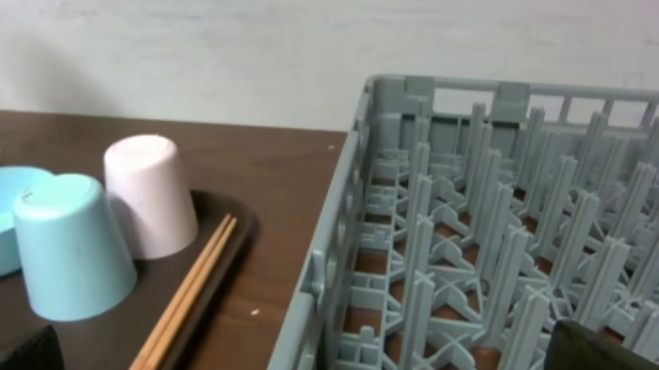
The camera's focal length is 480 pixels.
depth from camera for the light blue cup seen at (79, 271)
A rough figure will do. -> Approximately 31 cm
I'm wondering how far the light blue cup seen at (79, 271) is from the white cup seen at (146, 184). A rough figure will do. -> Approximately 8 cm
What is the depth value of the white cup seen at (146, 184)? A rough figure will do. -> Approximately 36 cm
